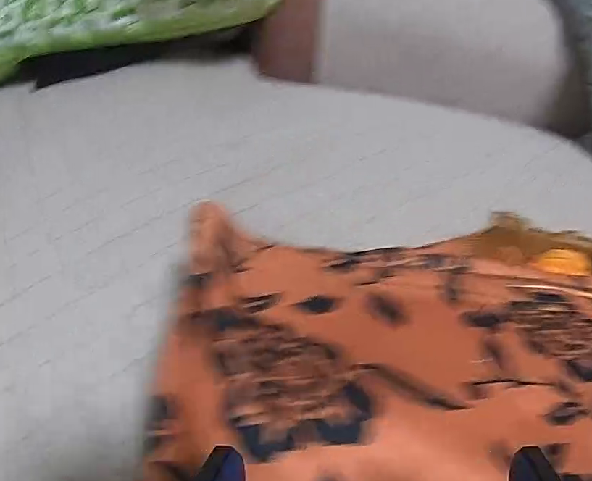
Of the two, the spot at pixel (348, 129) and the spot at pixel (355, 309), the one nearest the camera is the spot at pixel (355, 309).
The spot at pixel (403, 116) sits 21.0 in from the camera.
The estimated depth of the spot at pixel (248, 106) from the camera is 20.5 in.
Between the spot at pixel (112, 209) and the spot at pixel (489, 343), the one closer to the camera is the spot at pixel (489, 343).
The spot at pixel (248, 106) and the spot at pixel (112, 209) are 9.6 in apart.
Straight-line distance, the spot at pixel (348, 129) to the spot at pixel (439, 467): 15.5 in.
